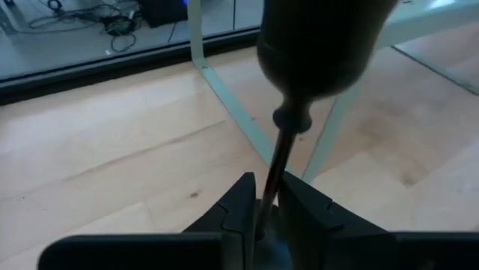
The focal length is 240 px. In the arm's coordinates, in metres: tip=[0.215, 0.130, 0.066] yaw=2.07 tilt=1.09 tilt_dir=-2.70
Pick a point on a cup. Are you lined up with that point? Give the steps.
Cup: at (322, 52)
Where the gripper would land if lowered vertically: (263, 180)
Gap right in the image ≈ 0.002 m
Gap up in the image ≈ -0.005 m, after correcting for the viewing angle (in raw pixels, the point is above the landing spot)
Image right, in the arm's axes = (cos(yaw), sin(yaw)) = (cos(2.07), sin(2.07)) = (-0.479, 0.878)
Image up, in the arm's axes = (-sin(yaw), cos(yaw)) = (-0.878, -0.479)
Move = gap right × image right + gap up × image up = 0.002 × (-0.479, 0.878) + (-0.005) × (-0.878, -0.479) = (0.003, 0.004) m
Target = tip + move = (0.215, 0.130) + (0.003, 0.004) = (0.218, 0.134) m
Length of the move = √(0.003² + 0.004²) = 0.005 m
Lined up (within 0.02 m)? 0.005 < 0.02, so yes
